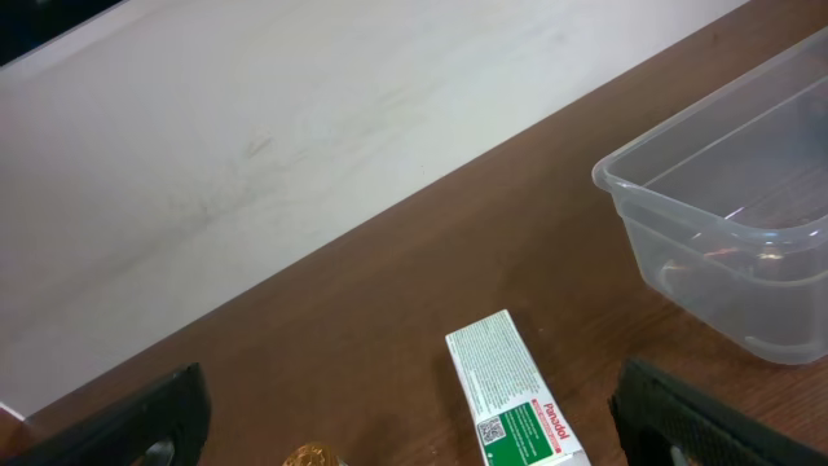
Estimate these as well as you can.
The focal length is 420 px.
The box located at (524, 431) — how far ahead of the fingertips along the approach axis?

0.088 meters

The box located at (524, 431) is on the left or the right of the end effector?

Right

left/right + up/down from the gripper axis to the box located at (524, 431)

Right 0.061 meters, down 0.126 meters

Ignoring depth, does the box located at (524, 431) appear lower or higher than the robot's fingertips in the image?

Lower

